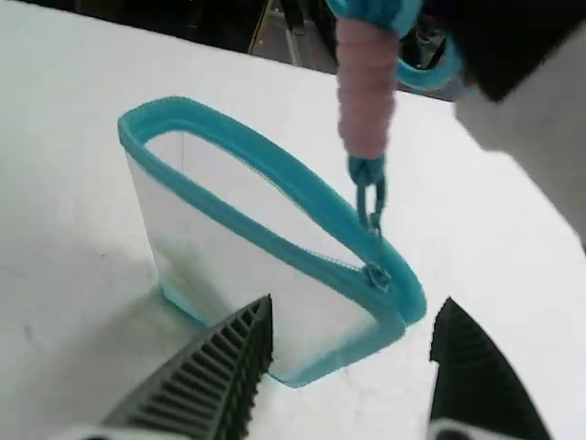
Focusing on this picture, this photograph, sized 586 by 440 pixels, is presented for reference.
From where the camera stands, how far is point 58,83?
1.248ft

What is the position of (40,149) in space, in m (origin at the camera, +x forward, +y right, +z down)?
(0.343, -0.208, -0.057)

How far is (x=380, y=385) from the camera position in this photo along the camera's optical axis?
322 millimetres

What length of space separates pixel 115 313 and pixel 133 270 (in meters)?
0.03

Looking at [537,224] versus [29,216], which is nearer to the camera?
[29,216]

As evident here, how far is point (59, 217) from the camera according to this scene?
319mm

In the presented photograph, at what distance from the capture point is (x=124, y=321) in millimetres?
291

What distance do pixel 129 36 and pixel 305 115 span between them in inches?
8.00

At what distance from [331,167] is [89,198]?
23.4 cm

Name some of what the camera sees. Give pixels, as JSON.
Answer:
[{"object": "zip slider", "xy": [376, 275]}]

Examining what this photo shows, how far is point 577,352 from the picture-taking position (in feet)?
1.37

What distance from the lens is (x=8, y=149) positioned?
1.099 feet

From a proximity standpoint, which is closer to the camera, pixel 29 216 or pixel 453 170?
pixel 29 216

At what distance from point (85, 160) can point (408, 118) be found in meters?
0.37

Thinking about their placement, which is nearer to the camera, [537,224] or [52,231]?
[52,231]

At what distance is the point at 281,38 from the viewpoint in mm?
1650

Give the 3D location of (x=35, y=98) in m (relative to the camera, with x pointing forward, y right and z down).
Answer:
(0.366, -0.227, -0.106)

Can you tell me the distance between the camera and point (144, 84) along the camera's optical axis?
41.2 centimetres
